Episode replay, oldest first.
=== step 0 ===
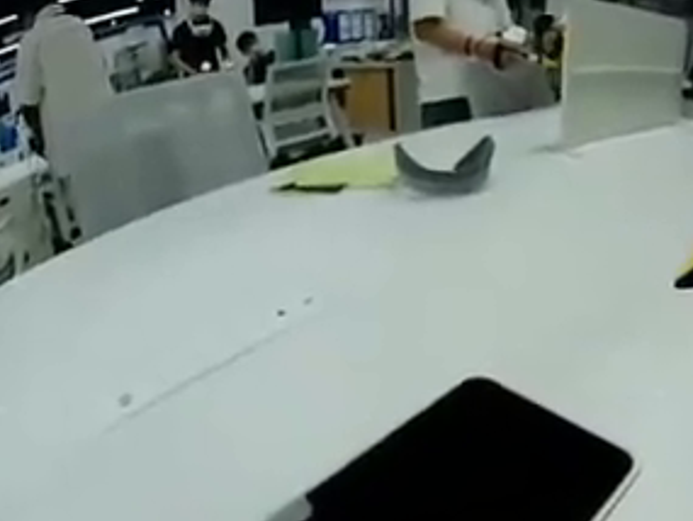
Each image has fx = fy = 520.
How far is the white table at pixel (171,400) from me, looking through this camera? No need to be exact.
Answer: 0.46 metres
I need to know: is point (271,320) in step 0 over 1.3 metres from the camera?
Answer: no
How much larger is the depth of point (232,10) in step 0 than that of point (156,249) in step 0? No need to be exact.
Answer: 4.30 metres
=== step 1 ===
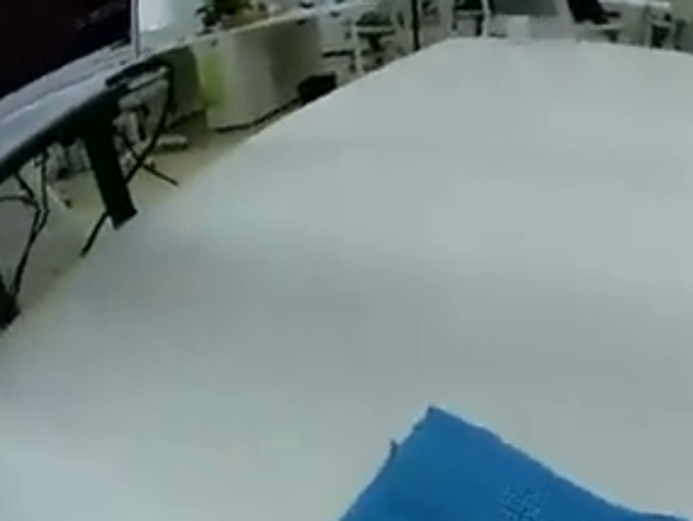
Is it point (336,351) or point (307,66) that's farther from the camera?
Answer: point (307,66)
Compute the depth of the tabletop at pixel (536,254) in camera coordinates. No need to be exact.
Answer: 0.24 metres
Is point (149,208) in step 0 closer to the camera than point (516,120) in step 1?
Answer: no
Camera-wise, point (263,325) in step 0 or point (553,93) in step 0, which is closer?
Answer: point (263,325) in step 0
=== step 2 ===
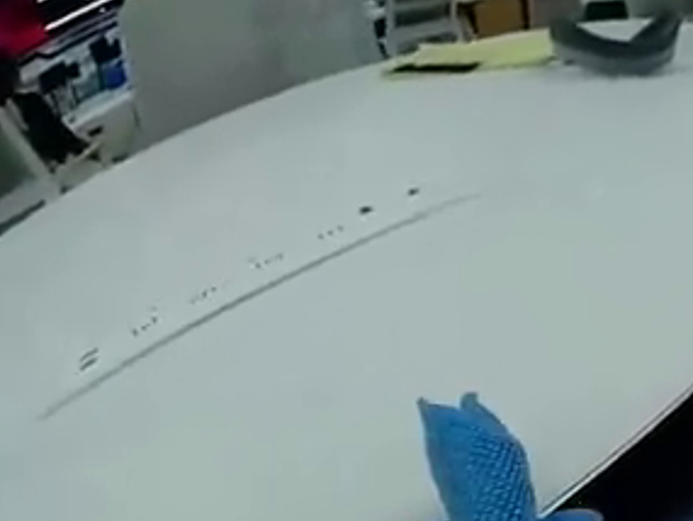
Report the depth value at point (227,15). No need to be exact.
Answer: 0.84 metres
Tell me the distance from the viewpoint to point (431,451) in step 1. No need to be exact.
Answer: 0.14 metres
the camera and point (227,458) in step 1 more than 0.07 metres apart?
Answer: yes
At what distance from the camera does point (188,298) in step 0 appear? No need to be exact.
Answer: 0.64 metres
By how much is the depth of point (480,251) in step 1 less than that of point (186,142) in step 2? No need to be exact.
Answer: 0.47 metres
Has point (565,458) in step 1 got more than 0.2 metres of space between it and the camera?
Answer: no
